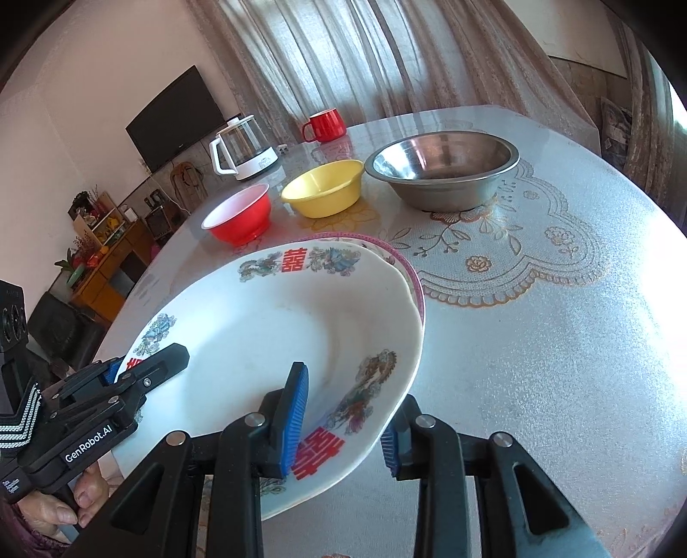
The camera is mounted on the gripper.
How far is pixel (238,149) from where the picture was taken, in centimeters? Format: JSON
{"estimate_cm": 59.1}
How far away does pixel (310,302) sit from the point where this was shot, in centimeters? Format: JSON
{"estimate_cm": 17.4}
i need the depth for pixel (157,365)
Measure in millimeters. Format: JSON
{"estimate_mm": 132}
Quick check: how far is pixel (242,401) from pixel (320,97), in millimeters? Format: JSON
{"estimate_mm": 1896}
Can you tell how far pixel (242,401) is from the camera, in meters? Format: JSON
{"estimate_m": 0.146}
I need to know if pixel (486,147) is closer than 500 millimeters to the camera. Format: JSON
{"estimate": true}
